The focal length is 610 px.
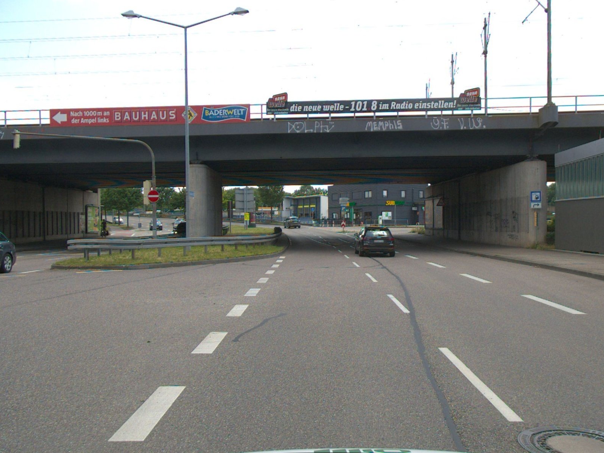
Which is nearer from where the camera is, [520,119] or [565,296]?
[565,296]

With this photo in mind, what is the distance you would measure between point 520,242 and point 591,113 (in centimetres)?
786

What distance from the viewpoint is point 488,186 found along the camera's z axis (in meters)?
40.8

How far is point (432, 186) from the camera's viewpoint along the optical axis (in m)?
58.8

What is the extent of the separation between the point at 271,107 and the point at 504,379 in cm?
2987

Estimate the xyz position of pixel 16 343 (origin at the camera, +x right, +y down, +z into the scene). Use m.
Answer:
(-3.74, 1.46, 8.19)

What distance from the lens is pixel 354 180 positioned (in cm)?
5497

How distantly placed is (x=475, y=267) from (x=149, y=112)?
2150cm

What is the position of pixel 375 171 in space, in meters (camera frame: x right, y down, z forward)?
(5.53, -3.92, 45.41)

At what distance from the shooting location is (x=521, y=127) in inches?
1299

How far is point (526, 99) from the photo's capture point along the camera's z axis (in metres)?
33.0

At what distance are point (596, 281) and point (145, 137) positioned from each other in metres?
26.6

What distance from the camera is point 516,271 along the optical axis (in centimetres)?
2068

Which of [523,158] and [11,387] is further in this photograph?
[523,158]

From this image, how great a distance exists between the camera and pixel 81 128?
120 feet

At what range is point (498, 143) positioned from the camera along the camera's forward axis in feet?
116

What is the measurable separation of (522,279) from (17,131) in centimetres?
3122

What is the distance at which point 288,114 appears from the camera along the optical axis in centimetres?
3467

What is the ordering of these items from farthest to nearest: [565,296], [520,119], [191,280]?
[520,119]
[191,280]
[565,296]

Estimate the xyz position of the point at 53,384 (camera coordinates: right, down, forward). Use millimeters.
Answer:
(-2402, 1458, 6018)

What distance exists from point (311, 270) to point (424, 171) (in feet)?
87.6

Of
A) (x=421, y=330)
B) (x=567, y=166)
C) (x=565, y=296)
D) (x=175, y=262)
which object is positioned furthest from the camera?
(x=567, y=166)

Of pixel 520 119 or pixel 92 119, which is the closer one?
pixel 520 119
